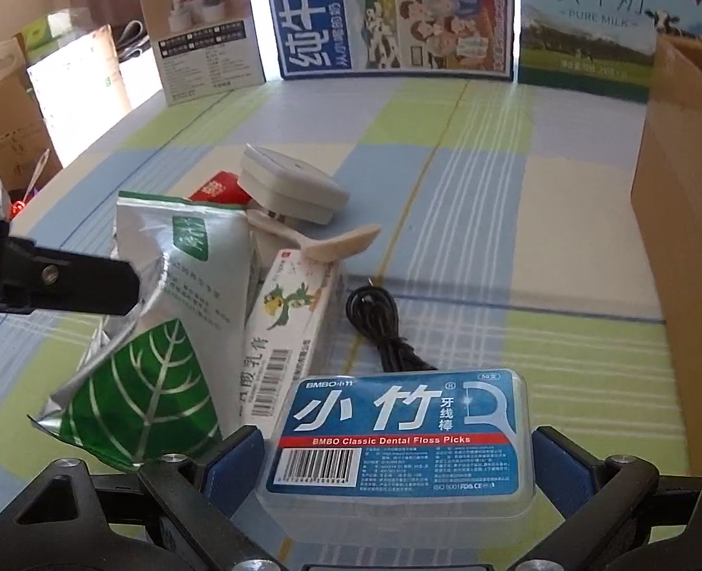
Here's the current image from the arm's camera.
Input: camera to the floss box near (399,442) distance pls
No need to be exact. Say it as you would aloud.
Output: One hundred twenty-four millimetres
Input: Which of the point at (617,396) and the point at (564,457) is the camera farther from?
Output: The point at (617,396)
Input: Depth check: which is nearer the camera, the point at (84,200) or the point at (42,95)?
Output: The point at (84,200)
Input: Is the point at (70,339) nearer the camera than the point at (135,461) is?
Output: No
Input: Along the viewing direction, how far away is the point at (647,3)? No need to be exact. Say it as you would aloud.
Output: Three hundred fifty-nine millimetres
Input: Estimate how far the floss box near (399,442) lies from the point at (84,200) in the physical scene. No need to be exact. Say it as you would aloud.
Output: Four hundred thirty-one millimetres
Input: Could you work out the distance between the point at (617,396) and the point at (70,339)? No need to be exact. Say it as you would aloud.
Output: Three hundred twenty-nine millimetres
